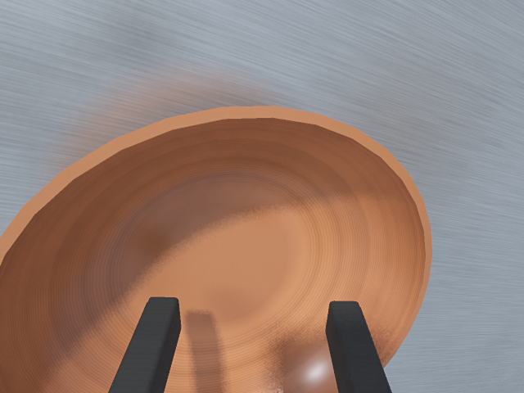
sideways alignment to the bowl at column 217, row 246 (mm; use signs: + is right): -16
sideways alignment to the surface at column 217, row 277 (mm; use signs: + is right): -17
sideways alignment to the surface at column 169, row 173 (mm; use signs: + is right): -29
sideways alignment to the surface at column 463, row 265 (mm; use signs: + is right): 126
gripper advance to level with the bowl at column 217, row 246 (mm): 29
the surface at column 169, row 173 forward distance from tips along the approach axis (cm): 1.7
